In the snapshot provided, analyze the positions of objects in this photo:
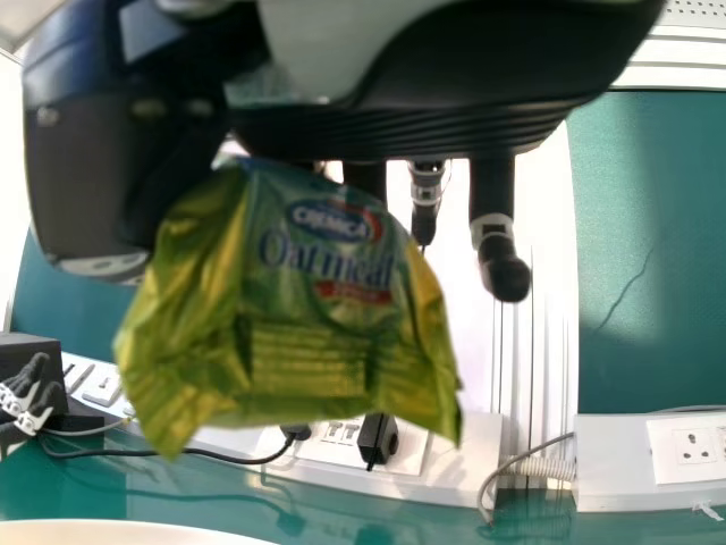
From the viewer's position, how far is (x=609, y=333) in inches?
20.68

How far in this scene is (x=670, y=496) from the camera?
36.0 centimetres

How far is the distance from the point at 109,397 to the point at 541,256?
2.641 ft

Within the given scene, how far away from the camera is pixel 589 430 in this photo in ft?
1.558

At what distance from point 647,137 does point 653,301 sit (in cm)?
24.8

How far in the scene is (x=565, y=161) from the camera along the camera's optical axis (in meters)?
0.590

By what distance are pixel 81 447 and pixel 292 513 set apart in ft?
1.104

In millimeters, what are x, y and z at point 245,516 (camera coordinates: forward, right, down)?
(413, -155, 267)

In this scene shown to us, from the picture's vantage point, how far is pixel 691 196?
0.519 meters

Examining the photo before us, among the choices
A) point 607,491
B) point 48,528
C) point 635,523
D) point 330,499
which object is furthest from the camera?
point 330,499

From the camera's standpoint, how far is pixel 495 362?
0.571 metres

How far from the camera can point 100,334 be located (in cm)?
84.6

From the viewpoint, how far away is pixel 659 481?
14.85 inches

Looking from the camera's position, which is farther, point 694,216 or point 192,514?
point 694,216

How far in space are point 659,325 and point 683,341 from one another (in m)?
0.040

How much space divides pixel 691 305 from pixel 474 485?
36.9 centimetres

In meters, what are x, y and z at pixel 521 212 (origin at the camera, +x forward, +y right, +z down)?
(0.600, 0.195, -0.088)

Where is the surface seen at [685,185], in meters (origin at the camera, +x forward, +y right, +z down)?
(0.525, 0.433, -0.127)

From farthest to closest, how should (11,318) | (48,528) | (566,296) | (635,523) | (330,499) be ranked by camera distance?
1. (11,318)
2. (566,296)
3. (330,499)
4. (635,523)
5. (48,528)

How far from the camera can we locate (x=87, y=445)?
0.497 metres

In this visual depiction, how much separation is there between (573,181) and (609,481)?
0.408 meters

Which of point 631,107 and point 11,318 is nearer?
point 631,107

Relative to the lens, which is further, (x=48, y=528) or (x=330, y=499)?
(x=330, y=499)
